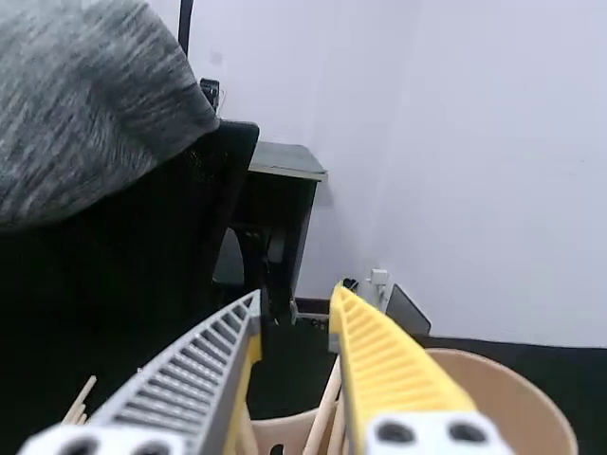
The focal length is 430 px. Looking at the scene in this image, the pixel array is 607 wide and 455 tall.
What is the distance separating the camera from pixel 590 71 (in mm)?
766

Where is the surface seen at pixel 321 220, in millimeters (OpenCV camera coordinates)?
(109, -6, 1627)

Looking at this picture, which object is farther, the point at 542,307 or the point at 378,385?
the point at 542,307

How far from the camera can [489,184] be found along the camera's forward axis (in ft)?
3.316

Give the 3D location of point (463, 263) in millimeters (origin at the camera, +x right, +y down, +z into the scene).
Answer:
(434, 105, 1104)

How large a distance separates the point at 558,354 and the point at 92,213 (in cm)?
62.8

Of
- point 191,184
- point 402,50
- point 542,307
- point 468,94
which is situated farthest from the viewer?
point 402,50

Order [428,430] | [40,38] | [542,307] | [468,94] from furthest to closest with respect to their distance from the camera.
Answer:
[468,94] → [542,307] → [40,38] → [428,430]

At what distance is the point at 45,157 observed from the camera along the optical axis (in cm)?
30.8

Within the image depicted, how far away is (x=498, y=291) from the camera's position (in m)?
0.982

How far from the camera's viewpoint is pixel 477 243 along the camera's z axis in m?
1.050

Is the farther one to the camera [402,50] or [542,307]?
[402,50]

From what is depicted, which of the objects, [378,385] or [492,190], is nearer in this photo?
[378,385]

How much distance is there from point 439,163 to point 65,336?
1.033 meters

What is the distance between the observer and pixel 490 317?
1.002 metres

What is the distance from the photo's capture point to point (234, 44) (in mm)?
1417

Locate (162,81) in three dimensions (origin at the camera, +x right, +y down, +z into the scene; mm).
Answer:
(-99, -107, 328)

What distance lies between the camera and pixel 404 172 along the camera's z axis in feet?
4.587

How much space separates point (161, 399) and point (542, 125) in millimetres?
971

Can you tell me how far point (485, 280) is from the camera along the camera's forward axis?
102.2 centimetres

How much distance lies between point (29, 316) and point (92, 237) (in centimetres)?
11.1

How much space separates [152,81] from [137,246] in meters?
0.246

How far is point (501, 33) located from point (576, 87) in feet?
0.880
